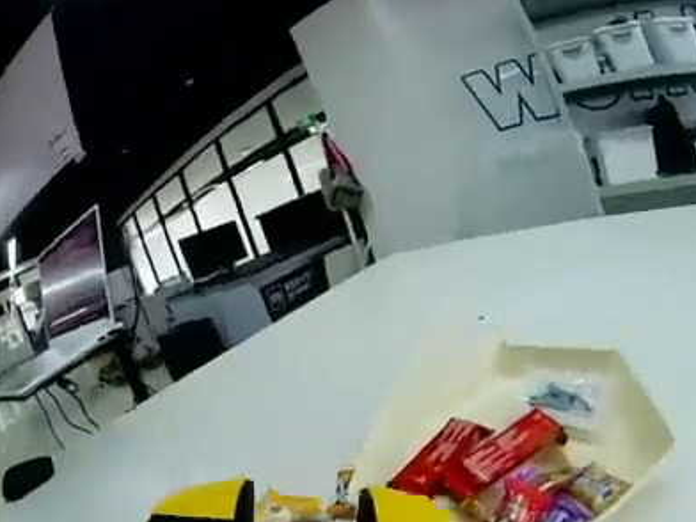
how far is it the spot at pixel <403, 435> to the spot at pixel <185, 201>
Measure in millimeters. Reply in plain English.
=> Straight-line distance, the spot at pixel <403, 435> to the spot at pixel <185, 201>: 5307 millimeters.
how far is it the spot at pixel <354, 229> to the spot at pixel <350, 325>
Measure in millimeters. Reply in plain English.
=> Straight-line distance, the spot at pixel <354, 229> to the spot at pixel <350, 325>: 2267 millimeters.
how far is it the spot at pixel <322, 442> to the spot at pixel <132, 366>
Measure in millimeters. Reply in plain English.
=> Straight-line distance, the spot at pixel <322, 442> to the spot at pixel <132, 366>: 661 millimeters.
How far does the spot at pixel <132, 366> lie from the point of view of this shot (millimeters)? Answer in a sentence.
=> The spot at pixel <132, 366> is at a depth of 751 millimeters.
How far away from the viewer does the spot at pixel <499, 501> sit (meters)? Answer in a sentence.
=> The z-distance from the camera to the spot at pixel <499, 501> is 0.157 meters.
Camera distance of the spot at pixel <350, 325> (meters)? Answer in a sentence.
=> The range from the camera to the spot at pixel <350, 325> is 0.625 meters.
